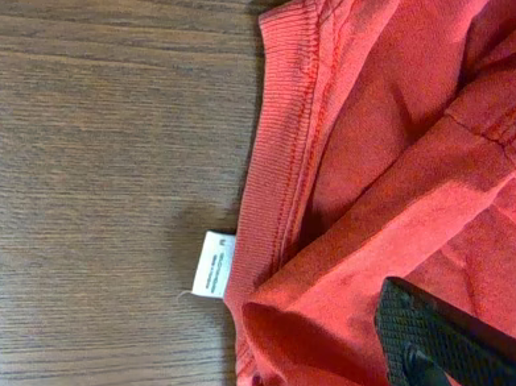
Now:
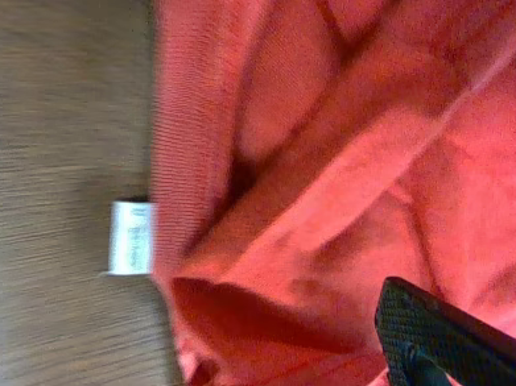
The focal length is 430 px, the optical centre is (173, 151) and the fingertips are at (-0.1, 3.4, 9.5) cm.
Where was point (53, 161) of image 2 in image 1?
[163, 191]
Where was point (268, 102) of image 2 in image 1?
[345, 164]
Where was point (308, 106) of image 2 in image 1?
[378, 171]
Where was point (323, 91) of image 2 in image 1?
[392, 161]
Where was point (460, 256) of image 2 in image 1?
[513, 328]
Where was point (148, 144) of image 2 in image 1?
[242, 187]
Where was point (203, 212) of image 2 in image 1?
[277, 249]
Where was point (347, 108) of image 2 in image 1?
[410, 176]
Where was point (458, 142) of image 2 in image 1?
[511, 218]
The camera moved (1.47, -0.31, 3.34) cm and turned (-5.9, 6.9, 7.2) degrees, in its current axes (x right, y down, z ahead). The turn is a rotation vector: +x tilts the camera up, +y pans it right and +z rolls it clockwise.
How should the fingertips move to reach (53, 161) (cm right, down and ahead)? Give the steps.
In image 1: (163, 191)
Lens distortion: small
Without the rotation = (163, 191) rotated by (5.9, -6.9, -7.2) degrees = (113, 151)
Shift in x = 113 − 53 = 60 px
Pixels from centre = 113 − 173 = -60 px
Depth = (focal length × move right − pixels from centre × move ahead) ÷ shift = (430 × 1.47 − (-60) × 3.34) ÷ 60 = (632.1 − (-200.4)) ÷ 60 = 832.5 ÷ 60 = 13.9 cm
Right of the camera = (x − centre x) × depth ÷ focal length = (53 − 173) × 13.9 ÷ 430 = -3.9 cm
Down from the camera = (y − centre y) × depth ÷ focal length = (161 − 151) × 13.9 ÷ 430 = 0.3 cm
Offset = (right, down, depth) − fingertips = (-3.9, 0.3, 13.9) − (-0.1, 3.4, 9.5) = (-3.8, -3.1, 4.4) cm
If I closed now, would that point be between the fingertips? no
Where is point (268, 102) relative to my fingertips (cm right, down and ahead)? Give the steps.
In image 1: (345, 164)
Lens distortion: small
Without the rotation = (345, 164) rotated by (5.9, -6.9, -7.2) degrees = (286, 102)
Shift in x = 286 − 268 = 18 px
Pixels from centre = 286 − 173 = 113 px
Depth = (focal length × move right − pixels from centre × move ahead) ÷ shift = (430 × 1.47 − 113 × 3.34) ÷ 18 = (632.1 − 377.42) ÷ 18 = 254.68 ÷ 18 = 14.1 cm
Right of the camera = (x − centre x) × depth ÷ focal length = (268 − 173) × 14.1 ÷ 430 = 3.1 cm
Down from the camera = (y − centre y) × depth ÷ focal length = (102 − 151) × 14.1 ÷ 430 = -1.6 cm
Offset = (right, down, depth) − fingertips = (3.1, -1.6, 14.1) − (-0.1, 3.4, 9.5) = (3.2, -5.0, 4.6) cm
If I closed now, would that point be between the fingertips? no
